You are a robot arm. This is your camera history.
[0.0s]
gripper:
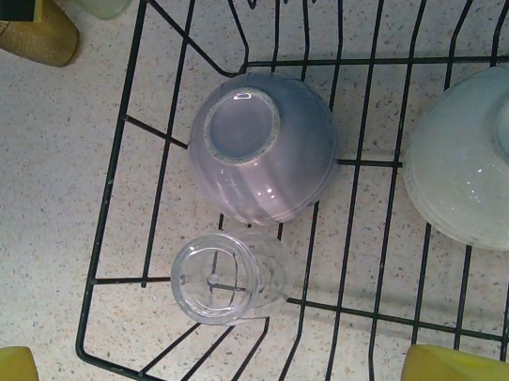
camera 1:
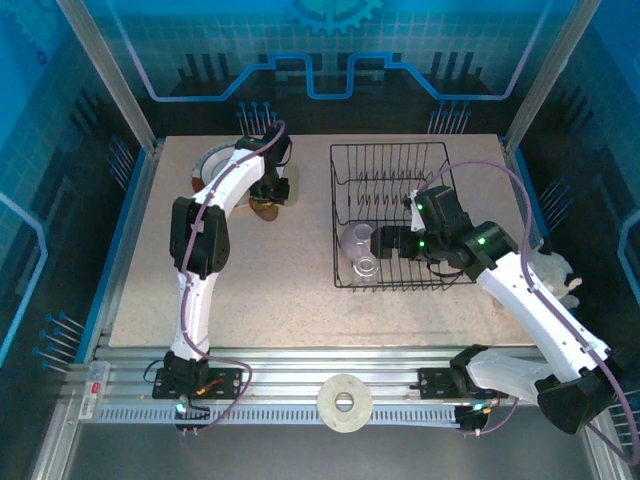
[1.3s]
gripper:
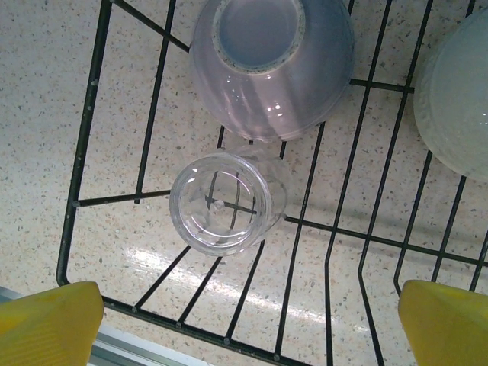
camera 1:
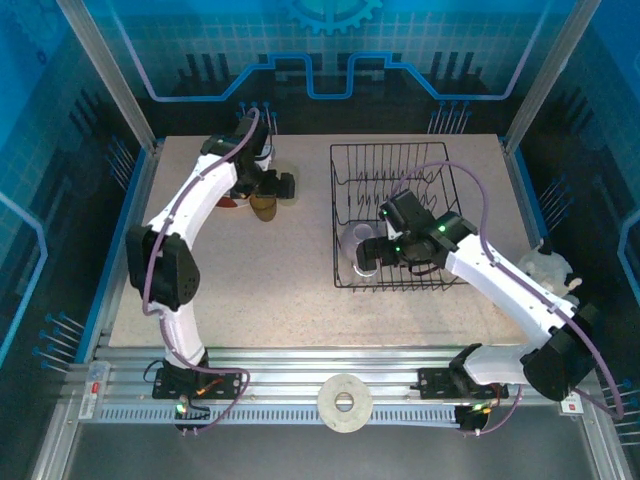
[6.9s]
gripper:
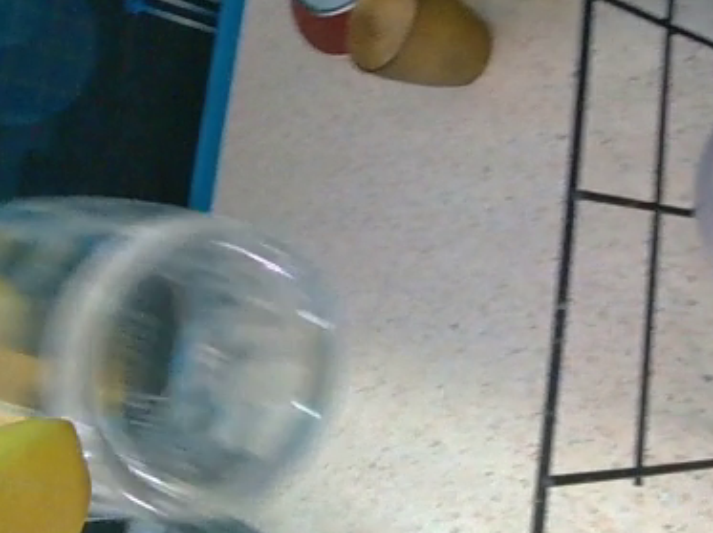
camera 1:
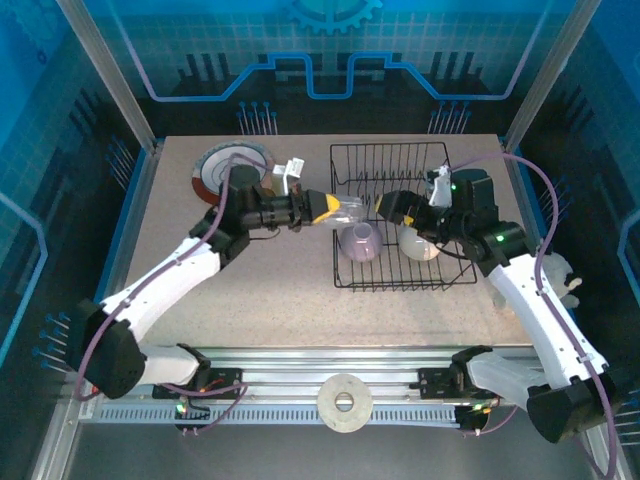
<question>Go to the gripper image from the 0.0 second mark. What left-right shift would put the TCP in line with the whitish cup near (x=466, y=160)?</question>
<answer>135 millimeters to the right</answer>
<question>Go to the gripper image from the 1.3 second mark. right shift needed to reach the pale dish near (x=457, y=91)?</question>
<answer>yep</answer>
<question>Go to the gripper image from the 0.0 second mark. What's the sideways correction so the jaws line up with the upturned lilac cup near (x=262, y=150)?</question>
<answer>29 millimeters to the right</answer>
